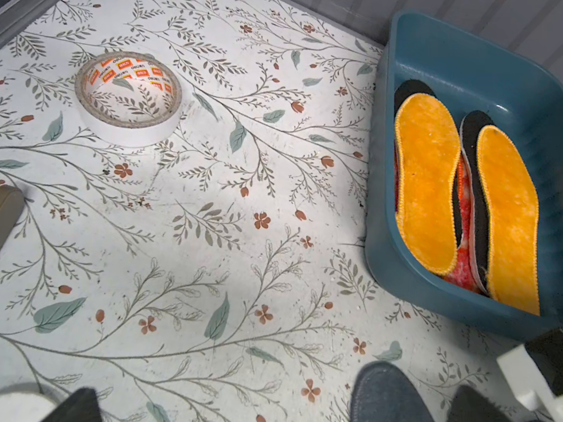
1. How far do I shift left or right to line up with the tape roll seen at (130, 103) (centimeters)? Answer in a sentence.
The TCP must translate sideways to align with the tape roll seen at (130, 103), by 13.6 centimeters left.
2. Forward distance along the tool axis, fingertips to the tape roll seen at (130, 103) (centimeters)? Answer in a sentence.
Looking down the gripper's axis, the fingertips are behind the tape roll seen at (130, 103) by 28.3 centimeters.
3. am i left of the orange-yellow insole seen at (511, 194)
yes
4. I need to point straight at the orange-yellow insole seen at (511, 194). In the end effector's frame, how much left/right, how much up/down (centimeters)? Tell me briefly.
Move 25.5 centimeters right and 7.5 centimeters down.
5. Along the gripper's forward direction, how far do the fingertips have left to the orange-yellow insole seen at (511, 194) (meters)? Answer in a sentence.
The forward offset of the orange-yellow insole seen at (511, 194) from the gripper's fingertips along the approach axis is 0.280 meters.
